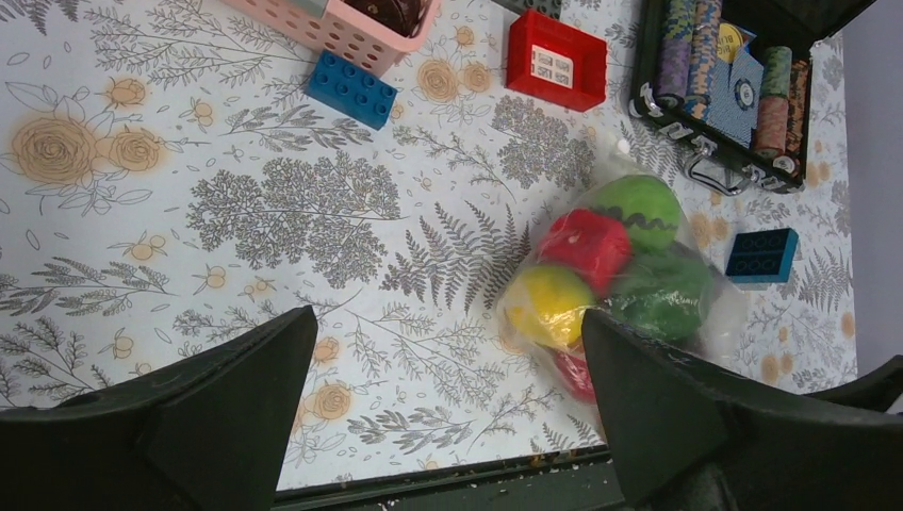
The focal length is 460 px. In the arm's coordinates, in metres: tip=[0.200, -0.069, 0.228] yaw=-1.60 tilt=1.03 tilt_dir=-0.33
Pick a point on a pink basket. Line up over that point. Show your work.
Pink basket: pixel (343, 32)
Going straight down, the gripper lands at: (319, 307)
Error right in the picture: about -0.001 m
Error up in the picture: about 0.185 m
Picture right, in the arm's axes = (cos(yaw), sin(yaw)) = (cos(-1.60), sin(-1.60)) = (-0.029, -1.000)
Picture up, in the arm's axes = (-sin(yaw), cos(yaw)) = (1.000, -0.029)
Move = error right * picture right + error up * picture up = -0.001 * (-0.029, -1.000) + 0.185 * (1.000, -0.029) = (0.185, -0.004) m
New position = tip + move = (0.200, -0.069) + (0.185, -0.004) = (0.385, -0.073) m
Length of the move = sqrt(0.185^2 + (-0.004)^2) = 0.185 m
Lined up before moving (within 0.02 m)? 0.185 >= 0.02, so no
